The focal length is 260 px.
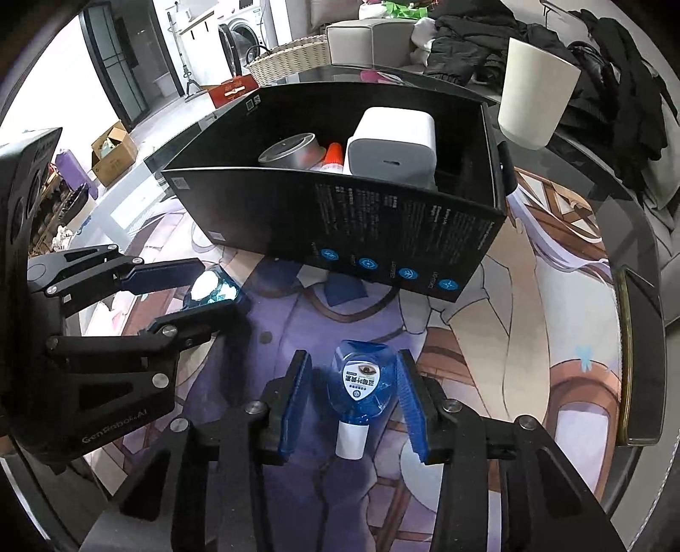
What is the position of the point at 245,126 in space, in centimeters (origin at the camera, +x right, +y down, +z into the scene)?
(-8.2, -12.9, 15.8)

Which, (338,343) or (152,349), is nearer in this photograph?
(152,349)

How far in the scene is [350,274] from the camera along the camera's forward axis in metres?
0.149

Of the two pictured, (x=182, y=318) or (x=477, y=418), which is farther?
(x=182, y=318)

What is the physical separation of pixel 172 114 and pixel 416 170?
9.242 feet

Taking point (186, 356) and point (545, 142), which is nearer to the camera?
point (186, 356)

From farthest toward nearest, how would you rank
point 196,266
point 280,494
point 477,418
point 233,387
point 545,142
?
point 545,142
point 196,266
point 233,387
point 280,494
point 477,418

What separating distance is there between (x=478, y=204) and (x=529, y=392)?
0.355 feet

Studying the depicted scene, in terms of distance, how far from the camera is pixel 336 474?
0.105 meters

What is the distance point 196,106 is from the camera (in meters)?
1.526

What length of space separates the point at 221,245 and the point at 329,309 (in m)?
0.097

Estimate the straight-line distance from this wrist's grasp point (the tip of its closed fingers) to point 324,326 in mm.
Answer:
27

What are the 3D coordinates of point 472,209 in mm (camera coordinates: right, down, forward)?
(41, -29, 79)

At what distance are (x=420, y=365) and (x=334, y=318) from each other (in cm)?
5.2

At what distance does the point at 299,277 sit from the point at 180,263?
0.078 m

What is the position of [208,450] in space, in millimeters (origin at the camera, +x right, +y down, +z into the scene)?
(-46, 49, 62)

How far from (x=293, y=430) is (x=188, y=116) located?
2.385 meters

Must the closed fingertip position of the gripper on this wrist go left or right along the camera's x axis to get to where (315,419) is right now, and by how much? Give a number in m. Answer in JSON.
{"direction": "left", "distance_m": 0.020}

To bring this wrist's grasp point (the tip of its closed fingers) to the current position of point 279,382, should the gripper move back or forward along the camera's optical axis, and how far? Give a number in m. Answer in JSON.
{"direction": "back", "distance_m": 0.034}

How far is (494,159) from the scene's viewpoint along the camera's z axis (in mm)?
90

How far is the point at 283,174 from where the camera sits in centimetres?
9.2

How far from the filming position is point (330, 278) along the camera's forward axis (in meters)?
0.152

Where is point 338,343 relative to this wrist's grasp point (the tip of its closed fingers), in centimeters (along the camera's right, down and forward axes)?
(-0.8, -1.1, 0.6)

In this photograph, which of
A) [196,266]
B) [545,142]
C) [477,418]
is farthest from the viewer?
[545,142]

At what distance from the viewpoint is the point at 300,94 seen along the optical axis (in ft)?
0.505

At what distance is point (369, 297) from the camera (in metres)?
0.145

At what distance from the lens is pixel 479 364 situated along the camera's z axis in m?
0.124
